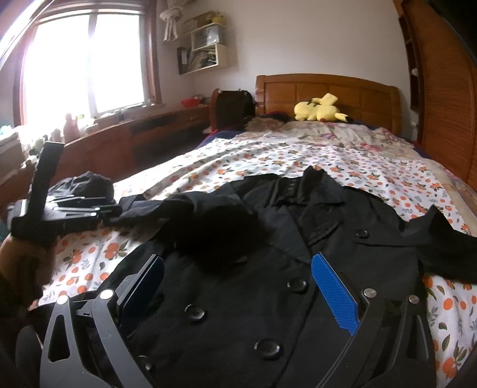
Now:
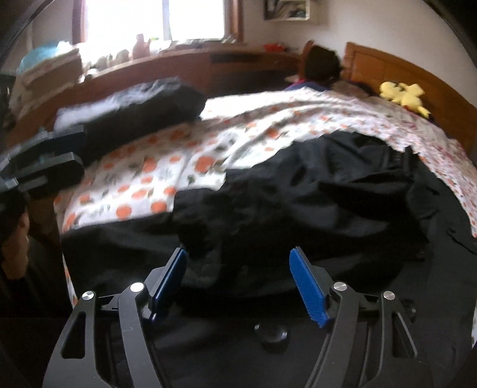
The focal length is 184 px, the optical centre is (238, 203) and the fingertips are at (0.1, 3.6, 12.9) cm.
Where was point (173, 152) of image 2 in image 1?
[91, 243]
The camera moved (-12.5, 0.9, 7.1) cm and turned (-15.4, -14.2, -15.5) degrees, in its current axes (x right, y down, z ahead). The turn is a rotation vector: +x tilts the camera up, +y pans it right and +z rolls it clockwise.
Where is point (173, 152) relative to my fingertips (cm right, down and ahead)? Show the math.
In image 1: (91, 243)
Lens distortion: too large to triangulate
Depth ≈ 30.6 cm
Right of the camera ≈ -11.7 cm
Down from the camera ≈ -9.1 cm
From the fingertips = (right, down, depth) - fingertips = (-11.7, -9.1, 30.6) - (0.1, 3.6, 12.9) = (-11.8, -12.7, 17.7) cm
Between the fingers? no
